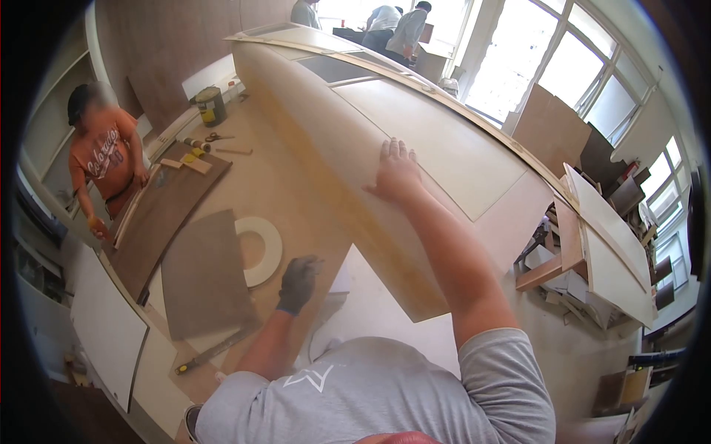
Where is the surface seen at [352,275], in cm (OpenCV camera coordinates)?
(-4.7, 33.1, 143.4)

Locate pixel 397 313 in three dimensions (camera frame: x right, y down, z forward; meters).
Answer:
(0.190, 0.457, 1.084)

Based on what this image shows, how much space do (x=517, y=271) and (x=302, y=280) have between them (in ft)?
6.114

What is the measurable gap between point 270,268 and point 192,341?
0.404 meters

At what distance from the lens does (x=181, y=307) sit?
0.564 metres

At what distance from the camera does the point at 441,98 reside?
65.8cm

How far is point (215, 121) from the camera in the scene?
3.529 feet

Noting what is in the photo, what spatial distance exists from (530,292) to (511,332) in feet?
5.833

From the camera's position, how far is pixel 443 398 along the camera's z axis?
0.186 m

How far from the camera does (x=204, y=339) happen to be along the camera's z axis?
55.0 centimetres

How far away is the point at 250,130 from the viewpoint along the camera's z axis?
0.967 metres

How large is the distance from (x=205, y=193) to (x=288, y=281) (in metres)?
0.627

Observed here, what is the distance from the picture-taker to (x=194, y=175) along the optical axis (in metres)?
0.824

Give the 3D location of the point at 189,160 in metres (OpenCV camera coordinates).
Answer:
(-0.841, -0.314, 0.850)

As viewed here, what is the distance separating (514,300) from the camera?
4.412 feet

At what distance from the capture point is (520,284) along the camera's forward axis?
1.473 metres

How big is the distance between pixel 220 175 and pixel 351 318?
0.986 meters

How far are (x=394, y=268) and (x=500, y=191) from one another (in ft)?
1.419
